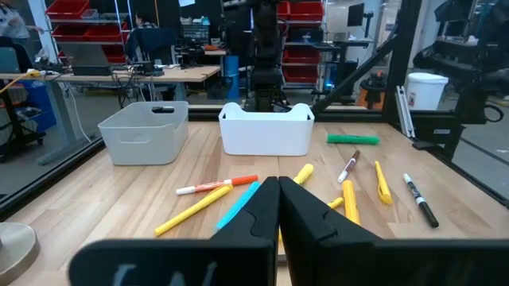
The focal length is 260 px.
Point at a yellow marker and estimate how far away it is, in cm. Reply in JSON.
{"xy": [221, 191], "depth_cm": 40.7}
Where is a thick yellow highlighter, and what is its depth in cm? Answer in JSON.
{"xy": [348, 193], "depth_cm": 39.1}
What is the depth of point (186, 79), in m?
1.931
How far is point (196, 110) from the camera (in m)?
0.807
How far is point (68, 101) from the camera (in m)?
2.953
